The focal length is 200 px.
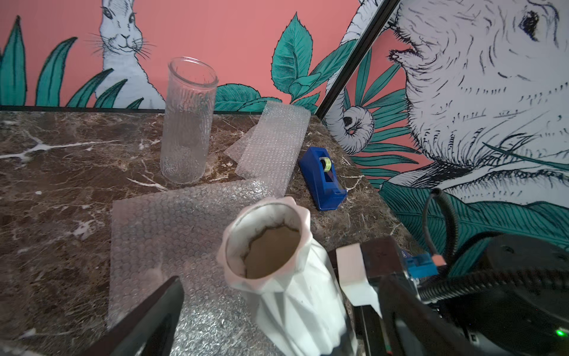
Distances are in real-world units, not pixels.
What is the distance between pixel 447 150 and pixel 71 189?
830 mm

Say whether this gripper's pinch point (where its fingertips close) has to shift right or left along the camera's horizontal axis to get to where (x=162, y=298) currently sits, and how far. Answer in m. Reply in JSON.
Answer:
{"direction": "left", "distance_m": 0.047}

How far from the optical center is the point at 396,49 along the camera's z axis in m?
0.61

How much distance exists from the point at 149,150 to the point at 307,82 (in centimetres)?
53.3

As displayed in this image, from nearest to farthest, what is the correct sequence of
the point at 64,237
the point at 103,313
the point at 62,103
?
the point at 103,313
the point at 64,237
the point at 62,103

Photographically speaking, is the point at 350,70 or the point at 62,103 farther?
the point at 350,70

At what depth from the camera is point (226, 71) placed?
52.9cm

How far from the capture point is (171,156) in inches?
13.76

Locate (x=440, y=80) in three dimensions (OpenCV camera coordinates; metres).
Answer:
(0.437, -0.234, 0.540)

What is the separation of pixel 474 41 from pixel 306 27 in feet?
1.34

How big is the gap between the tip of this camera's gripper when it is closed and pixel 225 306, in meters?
0.26

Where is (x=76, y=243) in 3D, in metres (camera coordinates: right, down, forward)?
(-0.280, 0.091, 0.274)

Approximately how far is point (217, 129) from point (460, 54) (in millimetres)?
642

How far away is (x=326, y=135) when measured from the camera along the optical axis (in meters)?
0.76

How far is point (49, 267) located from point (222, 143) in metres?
0.34

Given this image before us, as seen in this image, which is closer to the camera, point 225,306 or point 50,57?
point 225,306

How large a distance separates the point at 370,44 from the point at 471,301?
74.4 cm

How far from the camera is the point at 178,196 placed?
371 millimetres

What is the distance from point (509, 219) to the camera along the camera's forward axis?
475 millimetres

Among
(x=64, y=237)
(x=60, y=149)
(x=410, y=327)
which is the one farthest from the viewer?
(x=60, y=149)

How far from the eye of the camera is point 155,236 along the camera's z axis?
0.32 meters

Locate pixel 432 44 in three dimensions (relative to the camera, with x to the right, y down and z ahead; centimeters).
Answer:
(41.9, -32.5, 54.2)

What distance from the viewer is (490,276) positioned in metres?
0.12

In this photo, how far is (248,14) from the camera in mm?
456

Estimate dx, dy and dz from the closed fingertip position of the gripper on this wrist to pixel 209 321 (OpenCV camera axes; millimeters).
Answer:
(-100, 146, 187)

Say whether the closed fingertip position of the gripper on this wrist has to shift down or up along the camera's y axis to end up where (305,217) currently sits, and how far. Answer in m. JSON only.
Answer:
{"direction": "up", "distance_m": 0.025}
